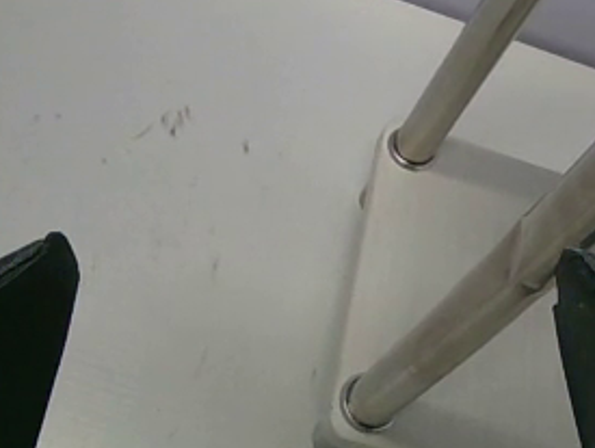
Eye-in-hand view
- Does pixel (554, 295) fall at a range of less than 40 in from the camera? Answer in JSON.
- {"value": true}
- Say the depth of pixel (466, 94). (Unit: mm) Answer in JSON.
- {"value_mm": 443}
